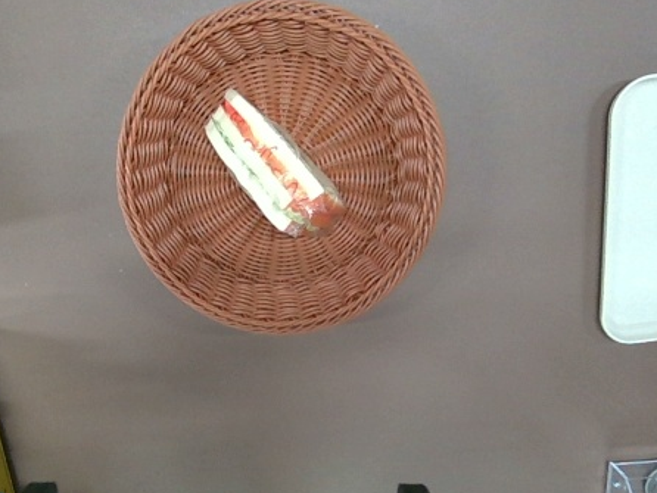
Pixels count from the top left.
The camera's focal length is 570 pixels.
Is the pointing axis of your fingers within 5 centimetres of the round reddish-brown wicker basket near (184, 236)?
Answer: no
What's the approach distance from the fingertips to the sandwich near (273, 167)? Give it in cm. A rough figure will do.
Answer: approx. 32 centimetres
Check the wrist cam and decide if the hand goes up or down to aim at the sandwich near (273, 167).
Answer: up
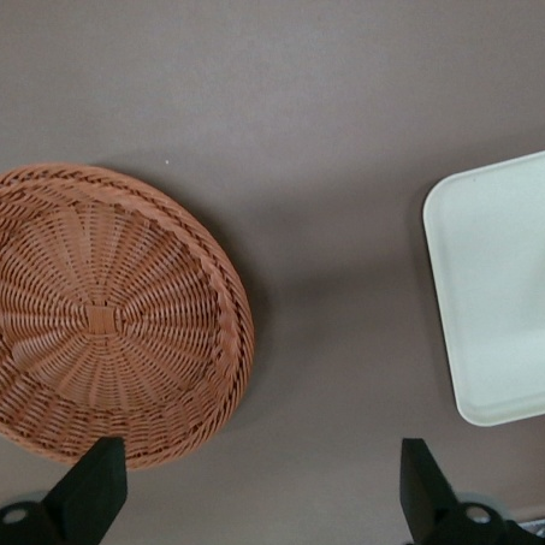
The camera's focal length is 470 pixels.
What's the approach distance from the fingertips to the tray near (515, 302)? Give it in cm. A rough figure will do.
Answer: approx. 29 centimetres
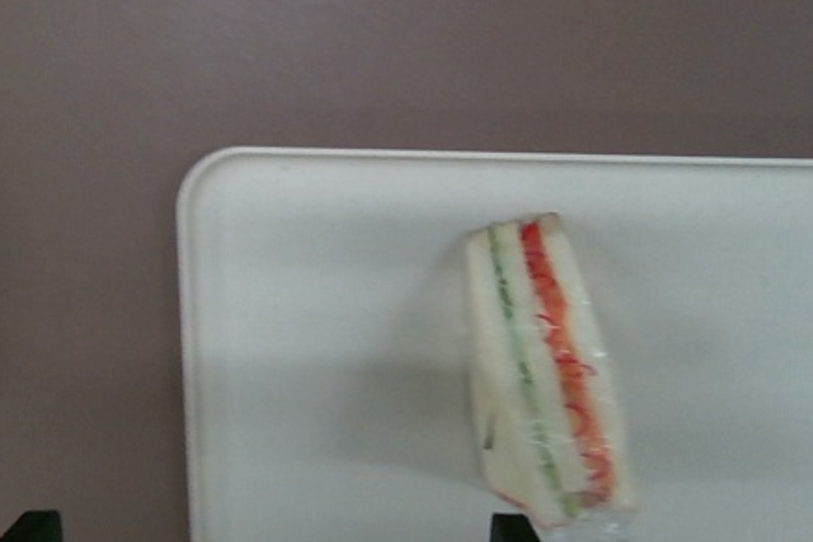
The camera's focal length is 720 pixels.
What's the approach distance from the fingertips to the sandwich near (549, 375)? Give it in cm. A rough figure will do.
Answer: approx. 16 centimetres
